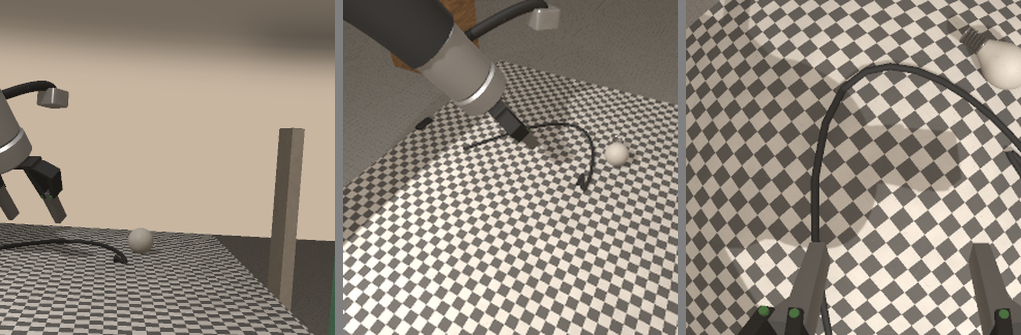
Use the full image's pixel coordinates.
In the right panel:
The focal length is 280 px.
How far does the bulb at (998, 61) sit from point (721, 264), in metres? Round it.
Somewhere around 0.26 metres.
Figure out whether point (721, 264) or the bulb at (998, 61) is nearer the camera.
The bulb at (998, 61), by the look of it.
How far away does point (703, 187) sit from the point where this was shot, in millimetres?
213 millimetres from the camera.
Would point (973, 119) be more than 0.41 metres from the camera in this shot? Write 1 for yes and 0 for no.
0
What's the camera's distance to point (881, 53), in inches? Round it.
It's 8 inches away.
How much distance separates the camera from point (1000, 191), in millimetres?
193 millimetres.
